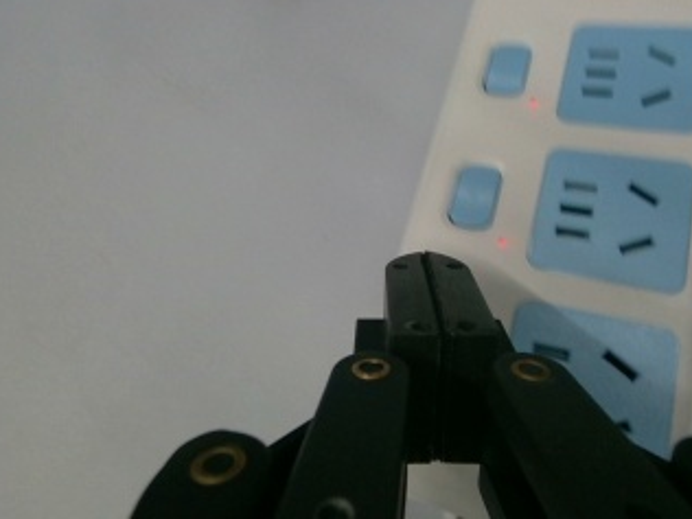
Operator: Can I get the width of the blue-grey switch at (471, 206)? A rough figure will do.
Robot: Just about 1 cm.
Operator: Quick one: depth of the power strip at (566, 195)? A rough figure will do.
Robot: Maybe 12 cm.
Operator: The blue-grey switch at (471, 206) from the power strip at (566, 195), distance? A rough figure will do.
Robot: Somewhere around 2 cm.
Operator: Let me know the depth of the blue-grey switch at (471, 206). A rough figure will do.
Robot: It's about 12 cm away.
